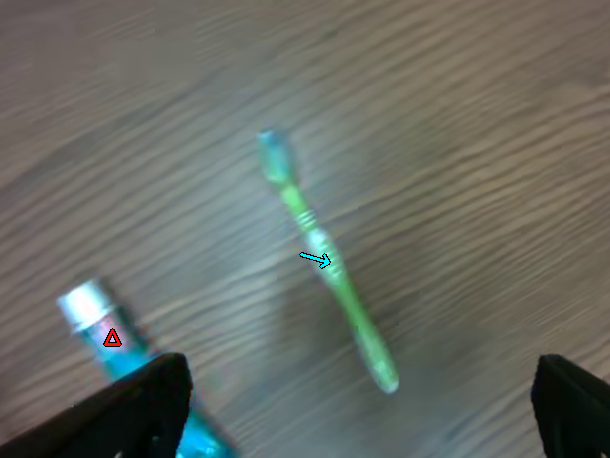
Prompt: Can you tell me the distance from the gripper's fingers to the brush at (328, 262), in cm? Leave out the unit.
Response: 16.6

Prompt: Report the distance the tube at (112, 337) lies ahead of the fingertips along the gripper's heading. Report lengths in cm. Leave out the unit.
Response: 11.7

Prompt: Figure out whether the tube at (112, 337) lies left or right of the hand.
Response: left

